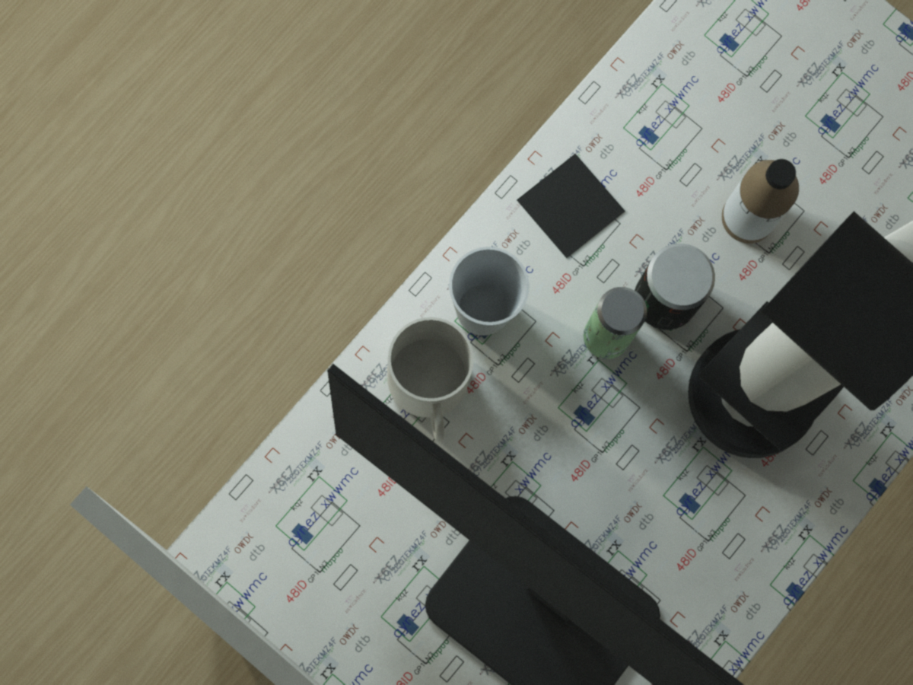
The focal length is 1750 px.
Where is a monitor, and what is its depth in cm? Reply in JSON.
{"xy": [530, 554], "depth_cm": 156.9}
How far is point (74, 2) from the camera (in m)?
2.93
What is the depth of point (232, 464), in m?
2.78
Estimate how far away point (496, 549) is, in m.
1.70
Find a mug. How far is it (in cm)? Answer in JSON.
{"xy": [429, 369], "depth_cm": 195.8}
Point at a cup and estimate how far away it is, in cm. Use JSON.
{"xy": [488, 289], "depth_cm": 198.1}
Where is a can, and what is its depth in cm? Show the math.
Position in the image: (676, 285)
Endpoints: (646, 268), (701, 305)
Apparent size = sqrt((701 - 646)^2 + (305 - 268)^2) = 66 px
Real size ≈ 7.1 cm
Depth = focal length * real size / apparent size = 1750 * 7.1 / 66 = 188.3 cm
